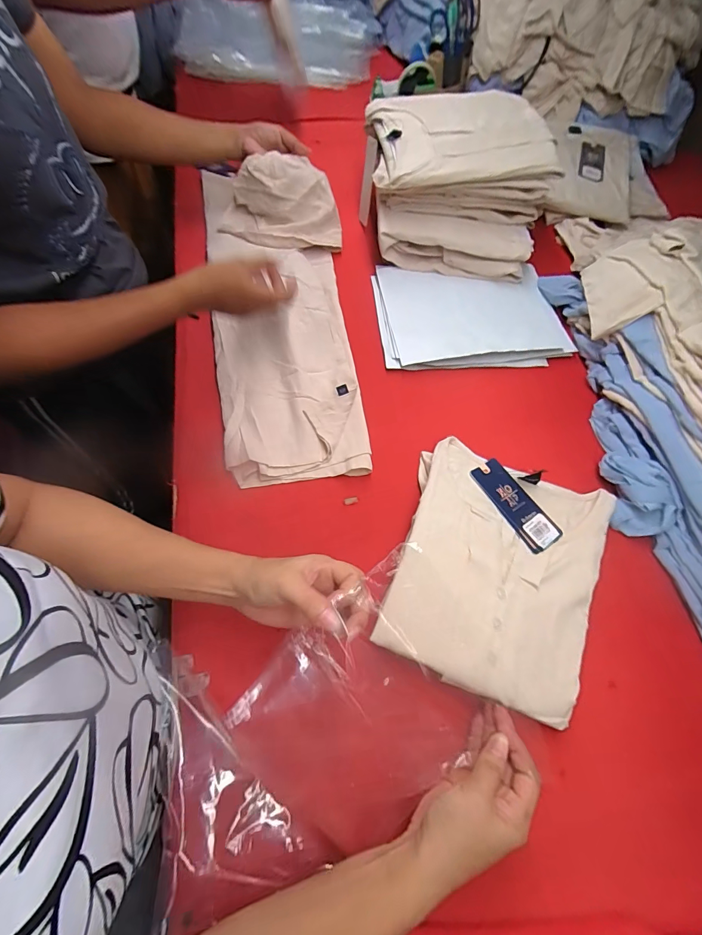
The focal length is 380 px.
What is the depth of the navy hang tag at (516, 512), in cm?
45.8
